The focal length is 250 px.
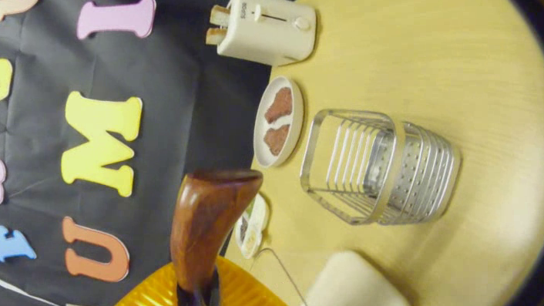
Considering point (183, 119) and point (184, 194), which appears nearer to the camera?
point (184, 194)

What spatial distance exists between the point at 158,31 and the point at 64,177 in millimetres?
672

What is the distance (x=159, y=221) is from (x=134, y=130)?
368mm

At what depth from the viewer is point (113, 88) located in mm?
647

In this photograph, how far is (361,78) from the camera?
1.084 ft

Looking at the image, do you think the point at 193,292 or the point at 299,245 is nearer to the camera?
the point at 193,292

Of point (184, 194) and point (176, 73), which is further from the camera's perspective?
point (176, 73)

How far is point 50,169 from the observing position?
610 millimetres

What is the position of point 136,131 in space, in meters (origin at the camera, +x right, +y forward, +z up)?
(-0.424, 0.692, 0.082)

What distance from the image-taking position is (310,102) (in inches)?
18.05

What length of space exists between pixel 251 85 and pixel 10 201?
1067mm

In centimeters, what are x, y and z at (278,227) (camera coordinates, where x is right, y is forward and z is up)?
(2.0, 49.2, -17.3)

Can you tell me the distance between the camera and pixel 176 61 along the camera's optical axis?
26.62 inches

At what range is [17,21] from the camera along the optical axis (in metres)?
0.436

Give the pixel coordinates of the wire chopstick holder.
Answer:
(377, 166)

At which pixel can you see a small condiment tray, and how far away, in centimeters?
(253, 227), 57.4 centimeters

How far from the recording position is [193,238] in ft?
0.286

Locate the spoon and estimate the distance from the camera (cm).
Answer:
(203, 223), 8.6 cm

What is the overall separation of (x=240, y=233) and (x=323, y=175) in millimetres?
350

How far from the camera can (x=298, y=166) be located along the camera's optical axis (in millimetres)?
475

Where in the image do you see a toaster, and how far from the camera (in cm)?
(264,28), 36.8 cm
